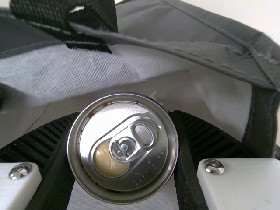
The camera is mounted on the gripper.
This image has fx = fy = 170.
The can at (131, 175) sits 83 mm from the camera.
Depth-wise, of the surface at (10, 64) and the surface at (244, 163), the nearer is the surface at (244, 163).
In the real scene, the can at (131, 175) and the surface at (241, 16) are separated by 296 mm, point to point.
With the surface at (220, 140) set to zero depth, the surface at (241, 16) sits at 178 mm.
The range from the camera to the surface at (44, 82) is 108 mm.
The surface at (94, 72) is at a depth of 110 mm.
From the viewpoint of this photo, the surface at (58, 69) is 106 mm away.
